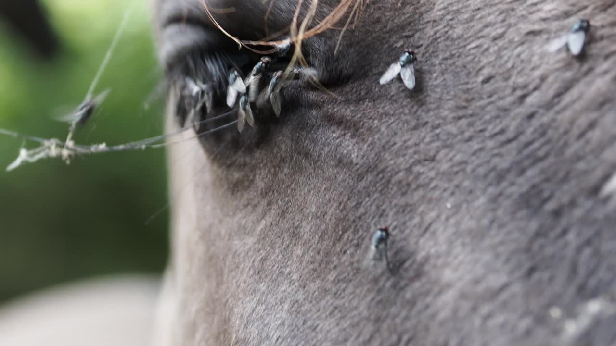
The depth at the fly located at column 84, row 110 is one hundred fifty-nine millimetres.
